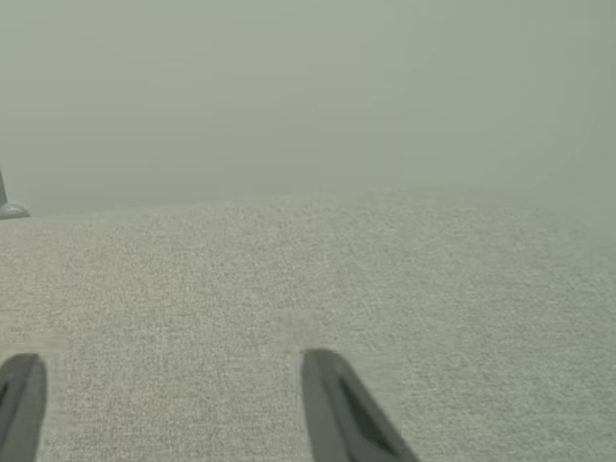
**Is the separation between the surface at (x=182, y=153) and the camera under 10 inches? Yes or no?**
no

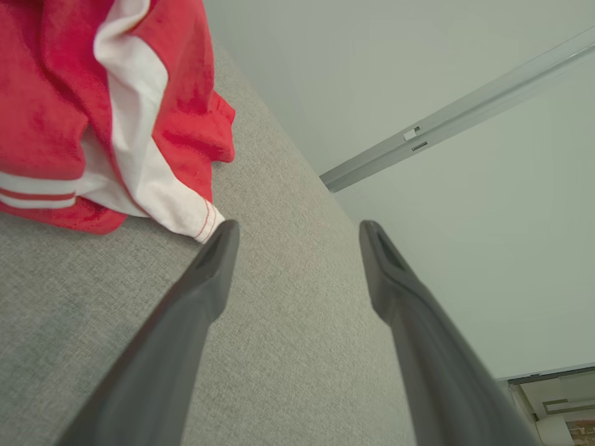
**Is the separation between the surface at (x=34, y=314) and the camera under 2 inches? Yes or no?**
no

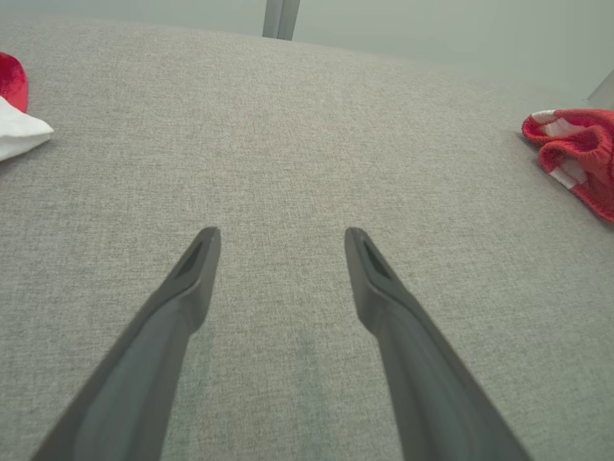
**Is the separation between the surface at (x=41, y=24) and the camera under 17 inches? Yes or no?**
yes

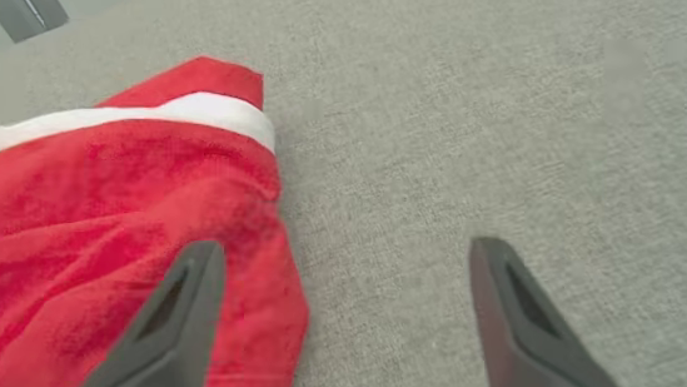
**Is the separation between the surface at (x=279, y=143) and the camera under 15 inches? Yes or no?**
yes

